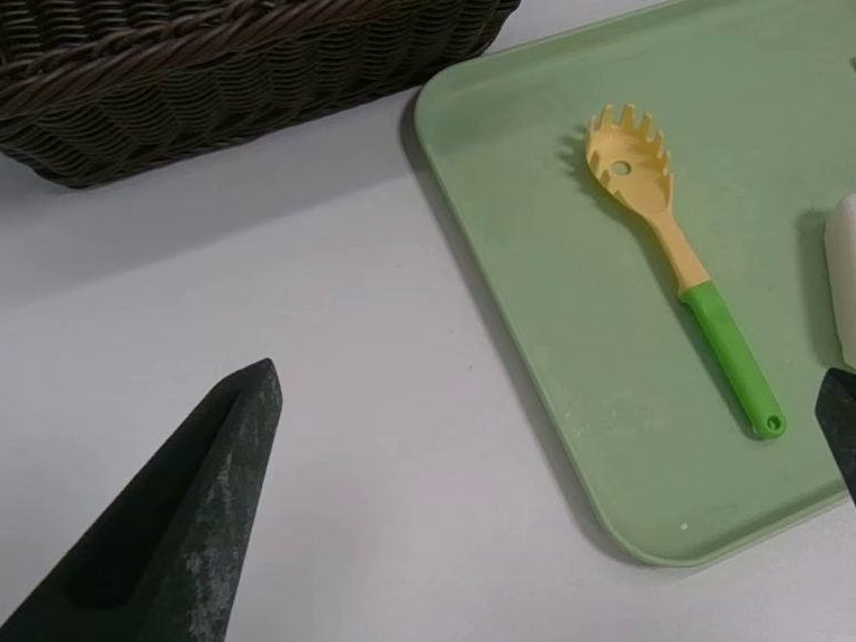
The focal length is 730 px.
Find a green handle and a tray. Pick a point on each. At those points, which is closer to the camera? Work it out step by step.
Green handle: at (703, 299), depth: about 32.4 cm
Tray: at (789, 136), depth: about 37.1 cm
Depths: 32.4 < 37.1
Closer: green handle
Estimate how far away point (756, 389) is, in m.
0.313
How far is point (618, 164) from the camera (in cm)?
35.0
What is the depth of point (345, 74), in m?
0.331
